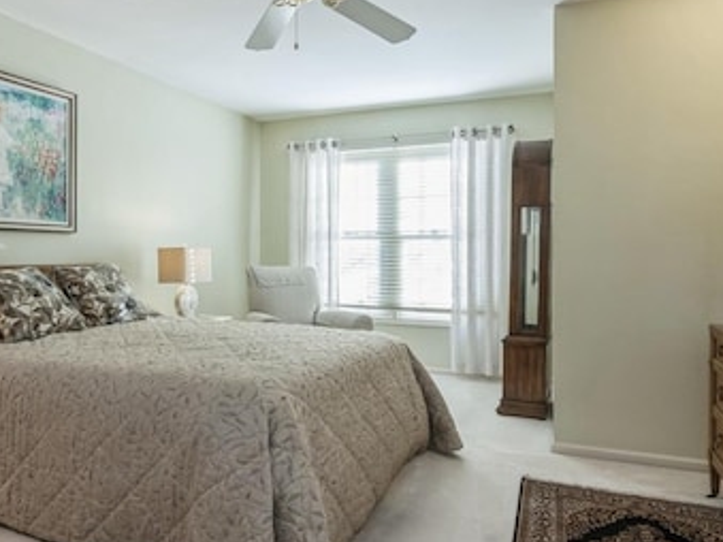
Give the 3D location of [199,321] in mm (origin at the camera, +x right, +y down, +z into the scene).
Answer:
(-1002, 298, 3541)

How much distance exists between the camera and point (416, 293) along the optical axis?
562 cm

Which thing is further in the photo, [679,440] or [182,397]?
[679,440]

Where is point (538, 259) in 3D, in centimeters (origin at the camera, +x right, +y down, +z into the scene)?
(128, -10, 438)

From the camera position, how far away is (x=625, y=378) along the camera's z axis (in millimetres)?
3263

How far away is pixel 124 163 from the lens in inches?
165

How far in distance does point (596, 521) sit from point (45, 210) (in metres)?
3.39

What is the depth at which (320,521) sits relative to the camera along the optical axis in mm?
1870

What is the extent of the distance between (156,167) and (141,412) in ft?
9.60

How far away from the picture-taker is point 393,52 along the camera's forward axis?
3972 mm

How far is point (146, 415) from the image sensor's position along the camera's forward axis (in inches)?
80.7

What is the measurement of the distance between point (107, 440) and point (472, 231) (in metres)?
3.80

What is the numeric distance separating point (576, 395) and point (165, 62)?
11.5 feet

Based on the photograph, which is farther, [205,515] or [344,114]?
[344,114]

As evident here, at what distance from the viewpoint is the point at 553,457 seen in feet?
10.9

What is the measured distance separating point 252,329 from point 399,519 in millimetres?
1226

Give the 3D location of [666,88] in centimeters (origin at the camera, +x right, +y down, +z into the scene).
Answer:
(157, -96, 310)

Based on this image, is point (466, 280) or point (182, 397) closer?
point (182, 397)

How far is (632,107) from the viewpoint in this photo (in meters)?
3.16

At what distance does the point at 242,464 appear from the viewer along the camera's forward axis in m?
1.85

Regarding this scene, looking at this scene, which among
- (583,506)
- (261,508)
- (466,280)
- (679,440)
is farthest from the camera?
(466,280)

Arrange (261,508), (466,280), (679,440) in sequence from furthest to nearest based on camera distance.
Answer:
(466,280) > (679,440) > (261,508)

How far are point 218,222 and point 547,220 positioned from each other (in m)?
2.87
